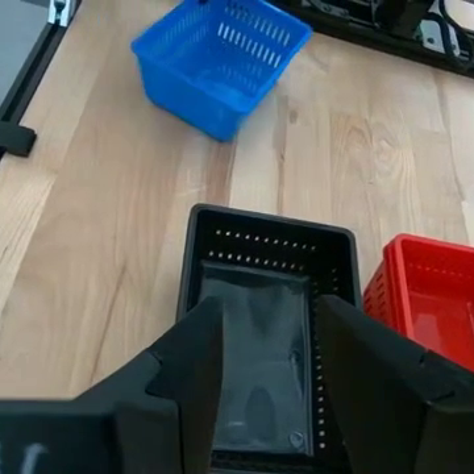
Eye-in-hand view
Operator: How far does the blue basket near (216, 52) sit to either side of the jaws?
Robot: left: 2.5 centimetres
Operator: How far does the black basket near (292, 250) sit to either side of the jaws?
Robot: right: 3.4 centimetres
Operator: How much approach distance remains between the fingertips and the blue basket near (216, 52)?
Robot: 39.0 centimetres
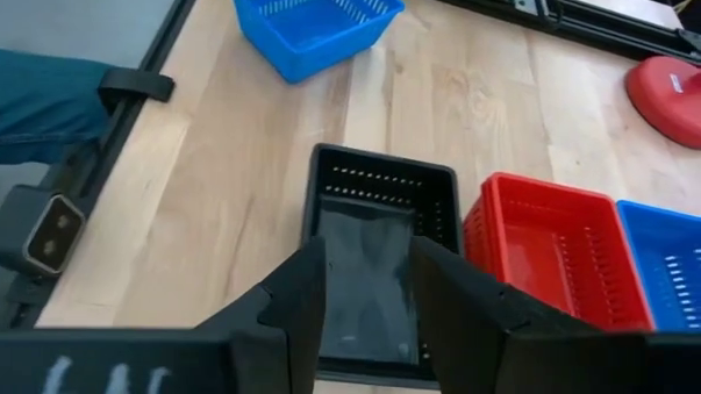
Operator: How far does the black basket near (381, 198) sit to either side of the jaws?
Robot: right: 3.2 centimetres
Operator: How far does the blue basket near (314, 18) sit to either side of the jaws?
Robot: left: 3.1 centimetres
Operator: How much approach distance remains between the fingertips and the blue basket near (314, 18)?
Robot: 37.9 centimetres
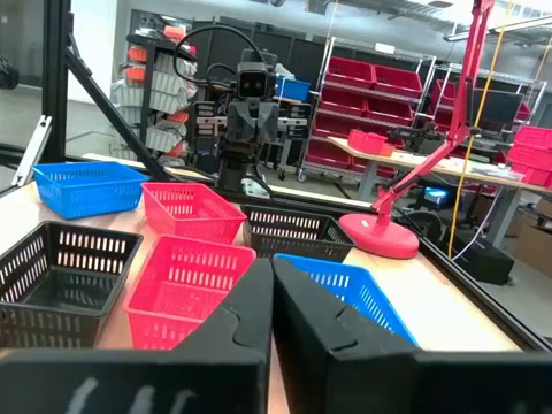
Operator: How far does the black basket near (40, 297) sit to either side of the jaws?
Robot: left: 19.8 centimetres
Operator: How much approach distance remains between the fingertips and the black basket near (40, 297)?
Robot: 21.1 centimetres
